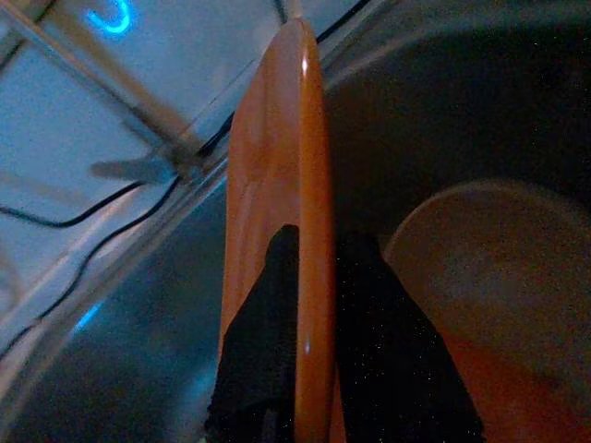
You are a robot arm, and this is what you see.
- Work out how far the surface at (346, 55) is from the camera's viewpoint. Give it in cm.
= 29.4
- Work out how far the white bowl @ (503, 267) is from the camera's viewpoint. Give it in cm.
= 23.8
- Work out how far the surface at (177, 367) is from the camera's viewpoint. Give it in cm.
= 39.2
